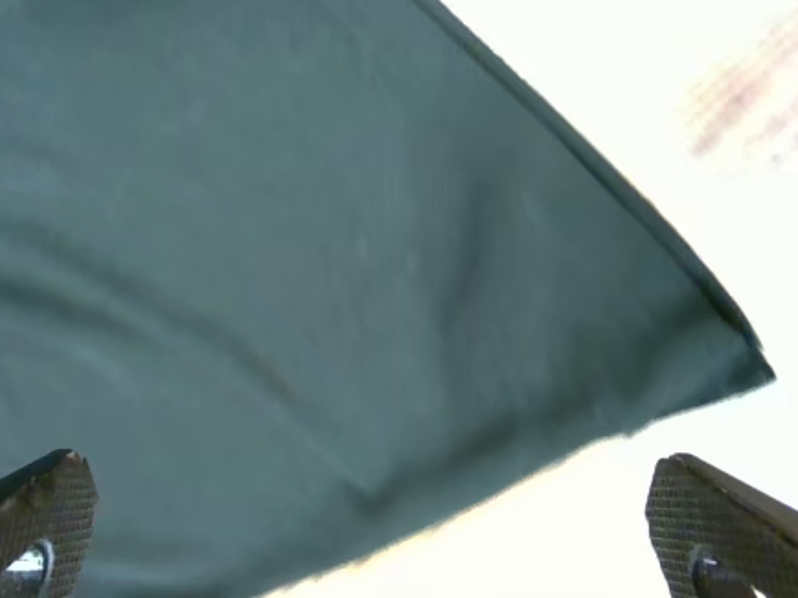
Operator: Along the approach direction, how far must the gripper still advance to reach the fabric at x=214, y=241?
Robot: around 5.9 inches
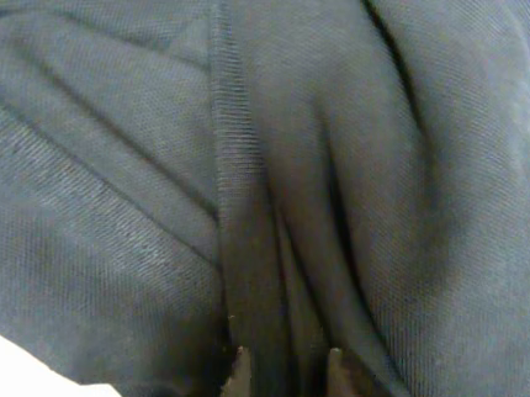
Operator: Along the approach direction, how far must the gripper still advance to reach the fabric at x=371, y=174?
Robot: around 0.9 inches
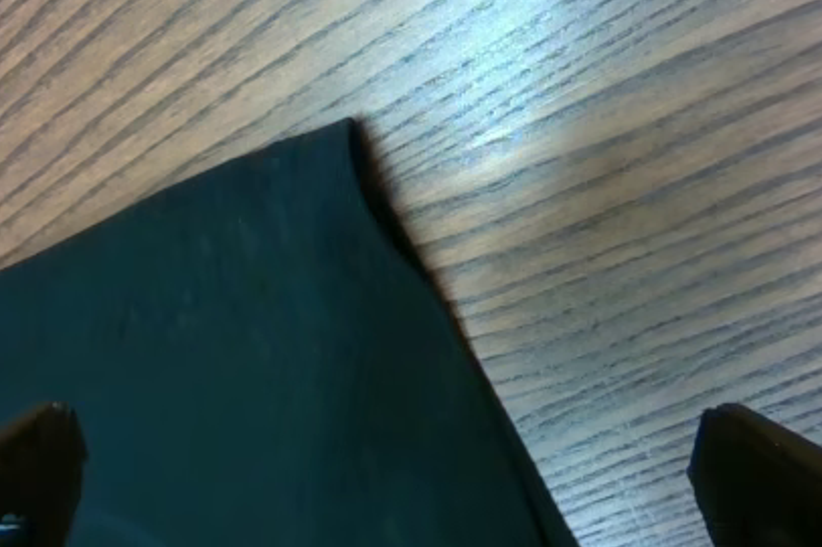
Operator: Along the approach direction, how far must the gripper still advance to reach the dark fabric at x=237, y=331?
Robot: around 3.7 inches
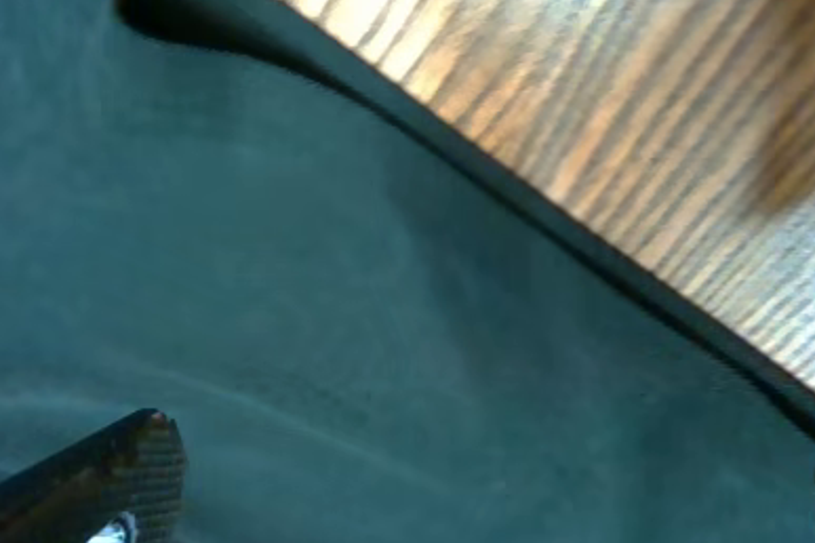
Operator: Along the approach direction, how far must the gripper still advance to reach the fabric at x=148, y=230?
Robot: around 3.4 inches
